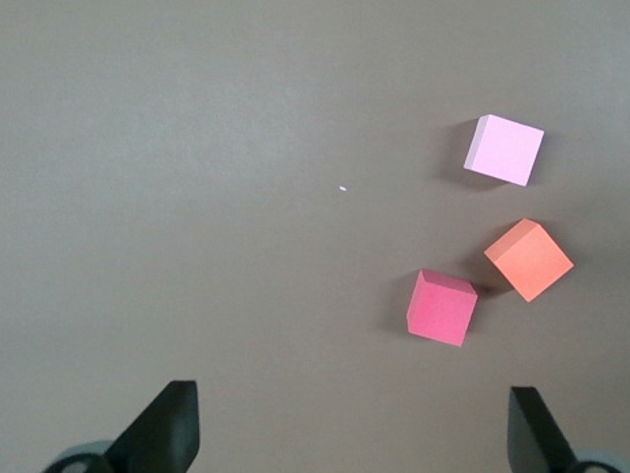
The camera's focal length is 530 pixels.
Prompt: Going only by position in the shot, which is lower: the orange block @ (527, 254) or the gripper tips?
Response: The gripper tips.

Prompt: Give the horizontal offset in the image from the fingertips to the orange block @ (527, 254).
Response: Right: 158 mm.

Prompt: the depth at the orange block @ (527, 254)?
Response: 561 mm.

